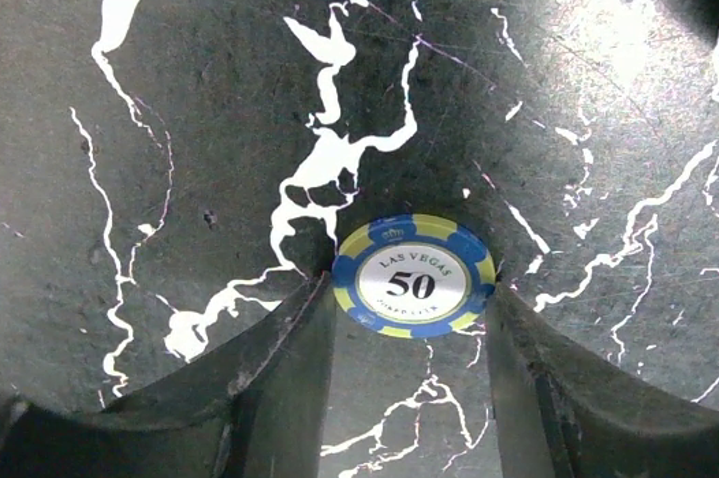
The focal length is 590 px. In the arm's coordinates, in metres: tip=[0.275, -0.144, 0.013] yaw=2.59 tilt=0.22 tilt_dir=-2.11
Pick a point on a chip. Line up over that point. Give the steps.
Chip: pixel (413, 269)
Spot straight below the gripper: (407, 287)
Offset right in the image ≈ 0.001 m
Offset up in the image ≈ 0.010 m
Image right, in the arm's axes = (cos(yaw), sin(yaw)) = (cos(2.59), sin(2.59)) = (-0.852, 0.524)
Image up, in the arm's axes = (-sin(yaw), cos(yaw)) = (-0.524, -0.852)
Move = offset right × image right + offset up × image up = 0.001 × (-0.852, 0.524) + 0.010 × (-0.524, -0.852) = (-0.006, -0.008) m
Target = tip + move = (0.275, -0.144) + (-0.006, -0.008) = (0.269, -0.152) m
Distance to move = √((-0.006)² + (-0.008)²) = 0.010 m
Already lined up (within 0.02 m)? 0.010 < 0.02, so yes
